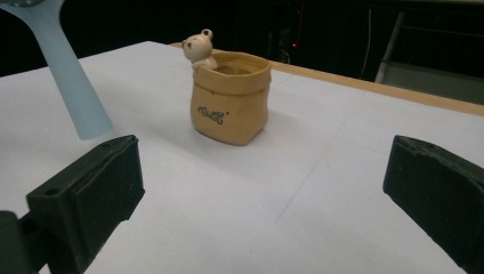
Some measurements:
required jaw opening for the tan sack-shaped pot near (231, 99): 2.9 inches
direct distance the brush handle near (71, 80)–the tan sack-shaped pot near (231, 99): 5.5 inches
